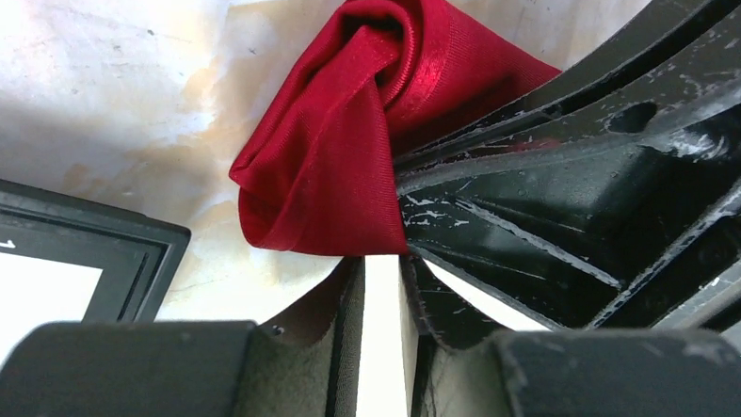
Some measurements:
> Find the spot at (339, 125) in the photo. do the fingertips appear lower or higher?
lower
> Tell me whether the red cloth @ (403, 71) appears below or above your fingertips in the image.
above
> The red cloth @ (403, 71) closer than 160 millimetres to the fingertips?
yes
